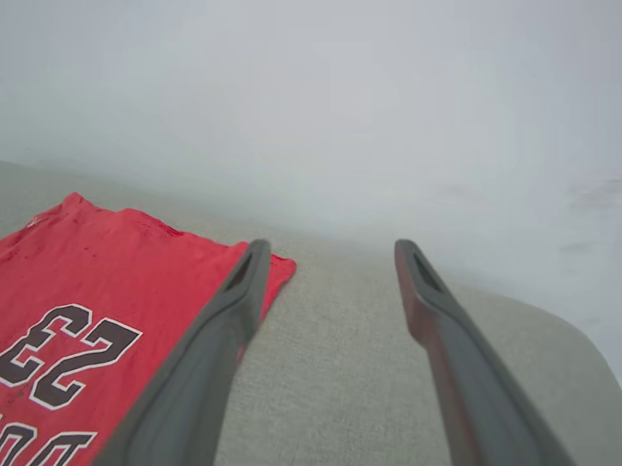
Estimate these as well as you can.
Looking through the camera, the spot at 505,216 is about 473 millimetres away.
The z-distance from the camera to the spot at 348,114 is 469 millimetres.
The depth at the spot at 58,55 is 584 millimetres.
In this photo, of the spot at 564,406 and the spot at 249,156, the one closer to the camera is the spot at 564,406.
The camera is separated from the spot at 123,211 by 440 millimetres.
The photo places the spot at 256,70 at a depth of 477 millimetres.
